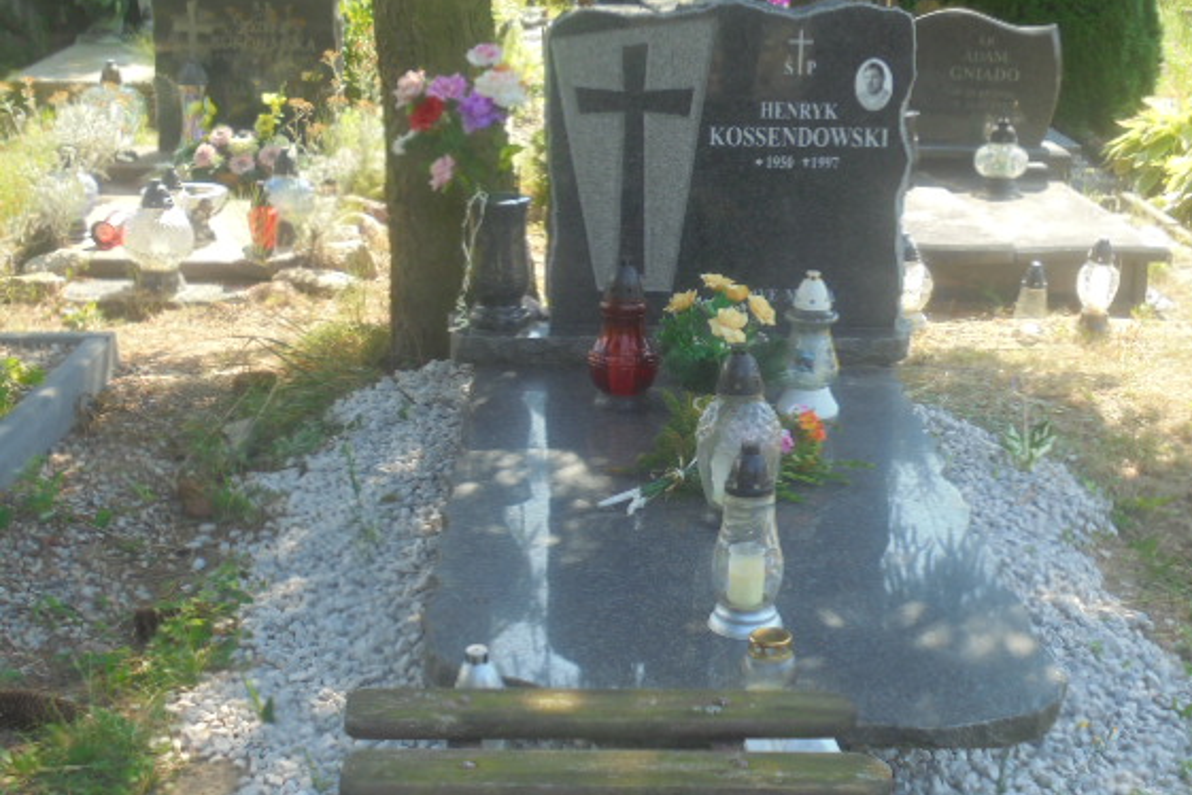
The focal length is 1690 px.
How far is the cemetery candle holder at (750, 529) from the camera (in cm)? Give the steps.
Opposite edges: (756, 441), (742, 641)
Physical span ~ 30.9 cm
Span in the image = sqrt((756 - 742)**2 + (641 - 441)**2) = 200 px
Distance = focal length * physical span / span in the image = 1690 * 30.9 / 200 = 261.1 cm
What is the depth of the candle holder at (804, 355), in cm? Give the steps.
Opposite edges: (816, 270), (816, 417)
Physical span ~ 31.0 cm
Span in the image = 417 - 270 = 147 px
Distance = focal length * physical span / span in the image = 1690 * 31.0 / 147 = 356.4 cm
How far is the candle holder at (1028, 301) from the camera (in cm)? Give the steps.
Opposite edges: (1032, 260), (1032, 343)
Physical span ~ 25.7 cm
Span in the image = 343 - 260 = 83 px
Distance = focal length * physical span / span in the image = 1690 * 25.7 / 83 = 523.3 cm
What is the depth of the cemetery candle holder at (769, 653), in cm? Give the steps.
Opposite edges: (769, 626), (769, 689)
Physical span ~ 9.5 cm
Span in the image = 689 - 626 = 63 px
Distance = focal length * physical span / span in the image = 1690 * 9.5 / 63 = 254.8 cm
